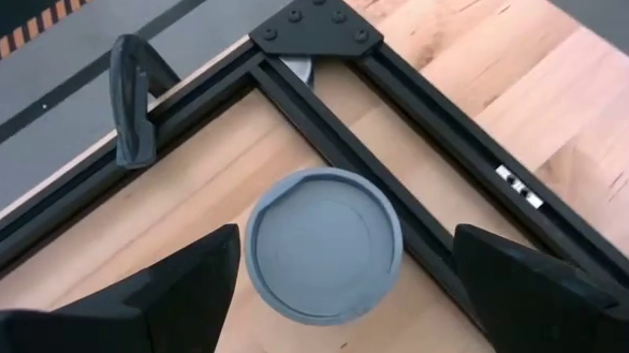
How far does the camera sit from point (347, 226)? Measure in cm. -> About 15.5 cm.
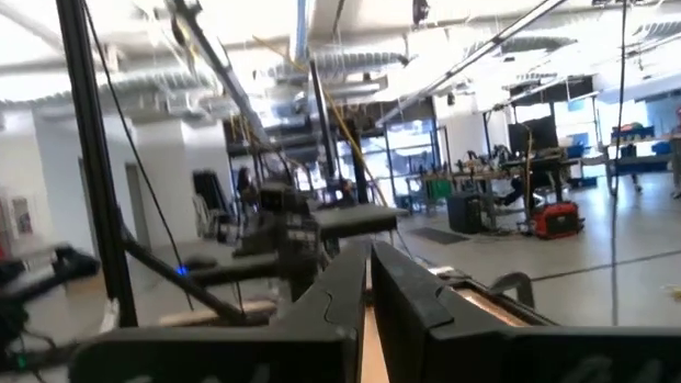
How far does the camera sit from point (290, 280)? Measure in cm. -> About 75.8 cm.
